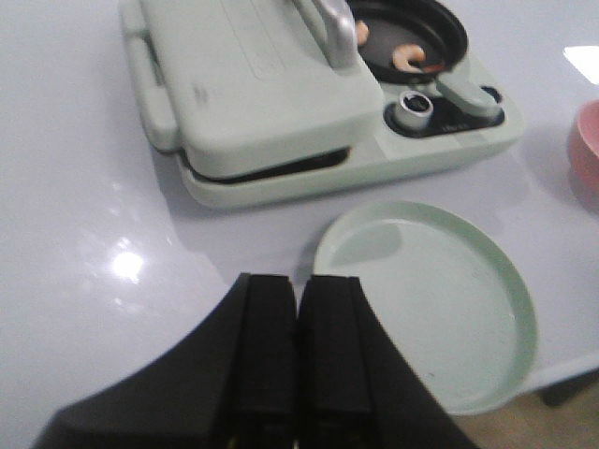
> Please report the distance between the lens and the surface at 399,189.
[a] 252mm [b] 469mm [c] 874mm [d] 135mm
b
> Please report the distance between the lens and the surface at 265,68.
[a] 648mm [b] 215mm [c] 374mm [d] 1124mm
c
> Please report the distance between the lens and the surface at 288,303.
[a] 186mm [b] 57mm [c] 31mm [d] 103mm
d
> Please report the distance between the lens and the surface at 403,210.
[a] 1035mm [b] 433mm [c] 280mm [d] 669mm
b
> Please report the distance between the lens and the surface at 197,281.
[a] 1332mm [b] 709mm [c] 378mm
c
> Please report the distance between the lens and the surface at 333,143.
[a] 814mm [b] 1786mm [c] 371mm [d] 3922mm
c
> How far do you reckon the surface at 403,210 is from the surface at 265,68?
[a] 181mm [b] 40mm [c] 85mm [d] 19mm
a
